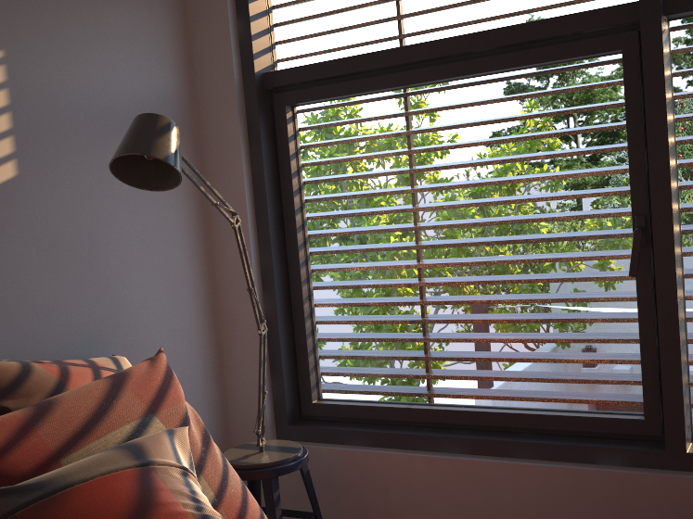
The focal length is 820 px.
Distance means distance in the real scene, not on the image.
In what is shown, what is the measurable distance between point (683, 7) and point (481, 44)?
0.64 metres

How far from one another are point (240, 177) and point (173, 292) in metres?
0.51

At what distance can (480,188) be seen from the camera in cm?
288

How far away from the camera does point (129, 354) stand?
2866 millimetres

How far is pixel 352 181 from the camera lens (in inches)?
123

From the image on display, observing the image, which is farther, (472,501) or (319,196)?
(319,196)

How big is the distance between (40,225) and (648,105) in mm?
1897

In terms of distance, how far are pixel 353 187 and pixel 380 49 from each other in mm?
519

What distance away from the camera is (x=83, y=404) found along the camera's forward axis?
1.99 m

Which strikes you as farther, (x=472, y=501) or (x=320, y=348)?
(x=320, y=348)

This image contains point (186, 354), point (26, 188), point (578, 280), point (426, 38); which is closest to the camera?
point (26, 188)

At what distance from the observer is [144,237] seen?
296cm

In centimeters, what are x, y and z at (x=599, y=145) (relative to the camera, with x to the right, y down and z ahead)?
(82, -37, 267)

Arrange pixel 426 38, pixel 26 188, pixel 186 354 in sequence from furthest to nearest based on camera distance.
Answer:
1. pixel 186 354
2. pixel 426 38
3. pixel 26 188

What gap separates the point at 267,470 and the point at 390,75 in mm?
1441

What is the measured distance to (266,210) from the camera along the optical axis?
319 cm

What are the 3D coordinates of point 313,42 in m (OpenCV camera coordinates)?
(-0.13, -0.83, 3.16)

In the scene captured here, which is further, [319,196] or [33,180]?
[319,196]

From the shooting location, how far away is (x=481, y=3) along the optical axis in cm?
282

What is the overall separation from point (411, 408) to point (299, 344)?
531 millimetres

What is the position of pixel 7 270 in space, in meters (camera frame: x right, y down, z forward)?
(-1.01, 0.03, 2.46)

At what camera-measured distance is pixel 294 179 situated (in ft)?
10.6

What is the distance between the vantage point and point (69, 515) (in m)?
1.54
